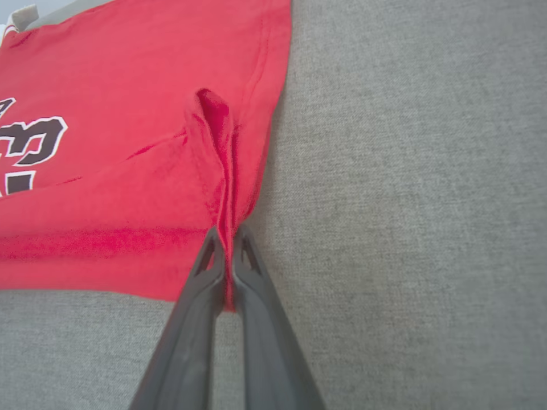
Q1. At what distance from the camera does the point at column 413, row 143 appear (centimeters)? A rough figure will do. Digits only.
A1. 13

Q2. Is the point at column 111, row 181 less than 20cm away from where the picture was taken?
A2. yes

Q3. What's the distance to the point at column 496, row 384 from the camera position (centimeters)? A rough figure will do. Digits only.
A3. 9

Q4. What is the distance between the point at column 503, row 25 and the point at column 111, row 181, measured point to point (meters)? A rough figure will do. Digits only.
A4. 0.21

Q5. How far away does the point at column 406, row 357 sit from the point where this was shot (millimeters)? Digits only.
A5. 99

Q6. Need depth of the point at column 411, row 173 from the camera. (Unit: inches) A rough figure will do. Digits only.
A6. 5

